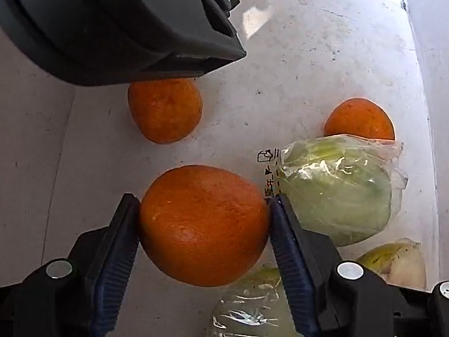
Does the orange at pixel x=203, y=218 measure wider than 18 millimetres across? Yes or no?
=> Yes.
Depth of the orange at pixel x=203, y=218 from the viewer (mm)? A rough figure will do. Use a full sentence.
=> From the lens, the orange at pixel x=203, y=218 is about 94 millimetres away.
